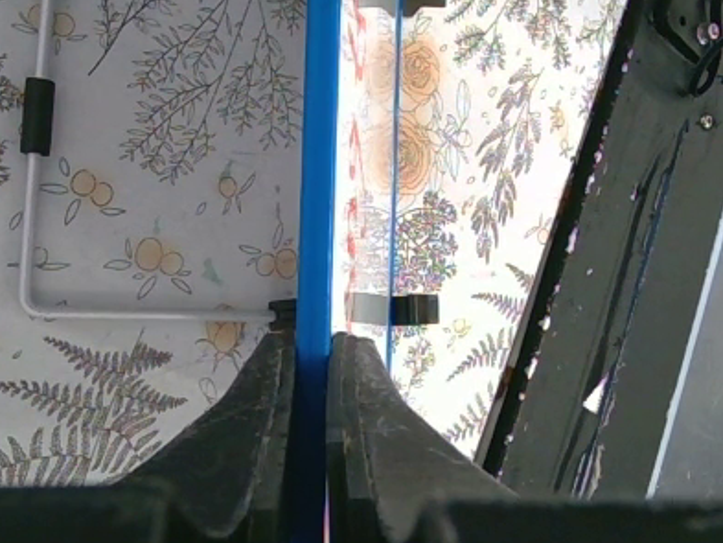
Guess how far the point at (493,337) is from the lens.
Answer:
408 mm
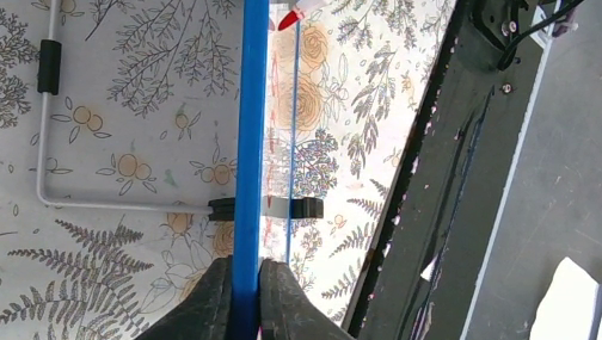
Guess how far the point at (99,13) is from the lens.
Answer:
279 mm
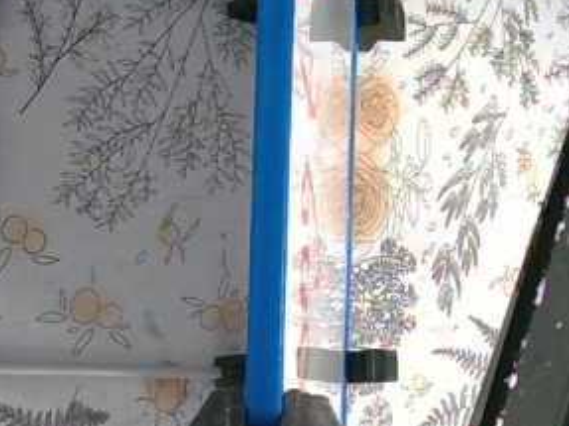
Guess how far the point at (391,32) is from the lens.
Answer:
357 mm
